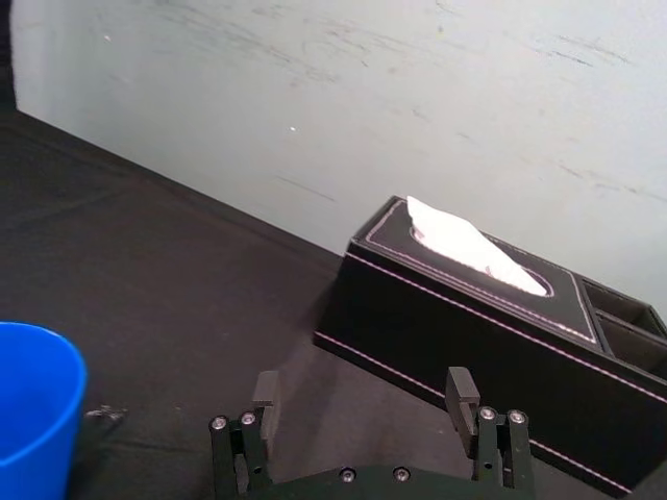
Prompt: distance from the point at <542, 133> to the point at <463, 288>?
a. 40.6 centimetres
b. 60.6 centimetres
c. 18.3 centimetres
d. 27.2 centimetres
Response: a.

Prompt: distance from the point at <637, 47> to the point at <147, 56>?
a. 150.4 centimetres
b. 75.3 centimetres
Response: b.

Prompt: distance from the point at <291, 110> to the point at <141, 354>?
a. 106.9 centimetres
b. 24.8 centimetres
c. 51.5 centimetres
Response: c.

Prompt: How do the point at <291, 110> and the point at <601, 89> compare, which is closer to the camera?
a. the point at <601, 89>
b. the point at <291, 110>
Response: a.

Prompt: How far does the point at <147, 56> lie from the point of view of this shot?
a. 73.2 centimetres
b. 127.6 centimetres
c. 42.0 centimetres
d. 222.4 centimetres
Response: a.

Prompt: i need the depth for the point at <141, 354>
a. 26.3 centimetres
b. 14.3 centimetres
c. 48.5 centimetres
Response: a.

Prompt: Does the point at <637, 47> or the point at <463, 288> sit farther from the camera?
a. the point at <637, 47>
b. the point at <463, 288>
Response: a.

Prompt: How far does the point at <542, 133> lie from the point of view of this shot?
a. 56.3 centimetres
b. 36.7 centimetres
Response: a.

